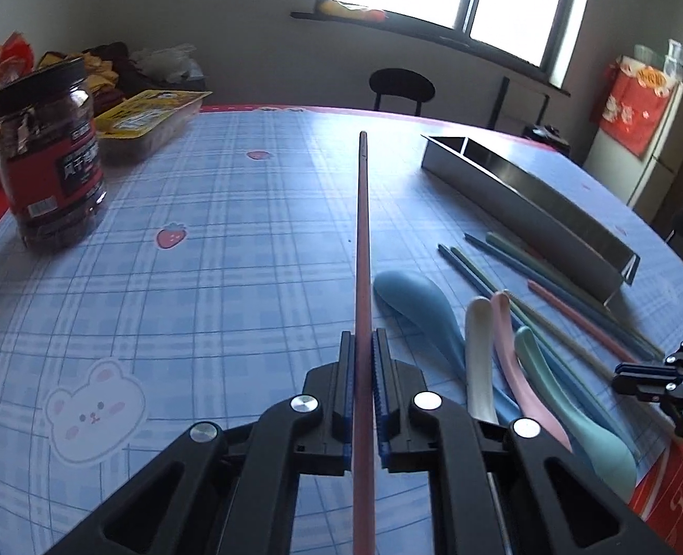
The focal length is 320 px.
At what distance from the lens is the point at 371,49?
1.02 metres

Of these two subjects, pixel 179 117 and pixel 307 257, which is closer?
pixel 307 257

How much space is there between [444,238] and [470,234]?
34 mm

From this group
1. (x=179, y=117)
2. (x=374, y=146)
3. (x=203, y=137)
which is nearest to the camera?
(x=179, y=117)

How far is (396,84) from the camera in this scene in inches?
39.27

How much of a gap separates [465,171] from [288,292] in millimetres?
243

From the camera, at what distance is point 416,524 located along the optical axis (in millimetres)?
107

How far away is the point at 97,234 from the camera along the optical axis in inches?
8.06

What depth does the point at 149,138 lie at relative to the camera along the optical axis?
27.6 centimetres

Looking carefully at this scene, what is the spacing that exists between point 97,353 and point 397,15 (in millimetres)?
1496

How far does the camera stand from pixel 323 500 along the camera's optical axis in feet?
0.37

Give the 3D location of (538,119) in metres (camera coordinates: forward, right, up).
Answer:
(1.402, 1.100, 0.885)

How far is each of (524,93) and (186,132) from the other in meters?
1.66

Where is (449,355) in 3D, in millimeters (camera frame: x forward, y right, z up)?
(172, 61, -45)

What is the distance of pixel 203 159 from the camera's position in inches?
12.26

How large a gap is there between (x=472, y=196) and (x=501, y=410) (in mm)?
251

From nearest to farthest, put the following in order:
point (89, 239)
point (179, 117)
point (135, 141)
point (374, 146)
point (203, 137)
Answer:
point (89, 239) → point (135, 141) → point (179, 117) → point (203, 137) → point (374, 146)

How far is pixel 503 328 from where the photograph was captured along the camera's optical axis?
7.26 inches

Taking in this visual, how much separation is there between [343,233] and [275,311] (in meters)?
0.09

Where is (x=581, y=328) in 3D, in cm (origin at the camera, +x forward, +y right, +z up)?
(20.8, 19.6, -4.5)

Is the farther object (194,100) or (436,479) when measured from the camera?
(194,100)

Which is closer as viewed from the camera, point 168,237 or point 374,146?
point 168,237

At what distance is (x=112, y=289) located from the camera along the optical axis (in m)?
0.17
